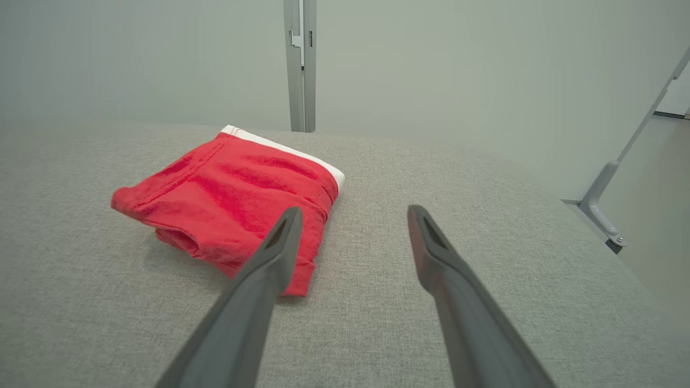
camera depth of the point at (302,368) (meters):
0.17
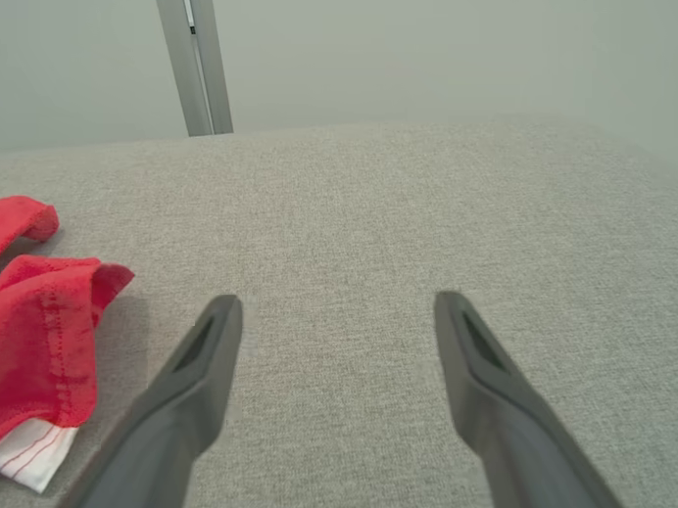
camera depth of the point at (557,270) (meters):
0.27
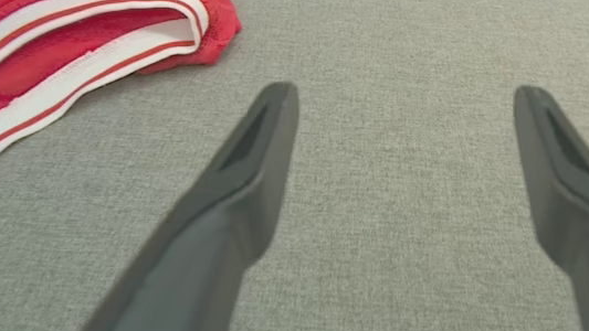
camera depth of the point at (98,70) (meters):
0.29
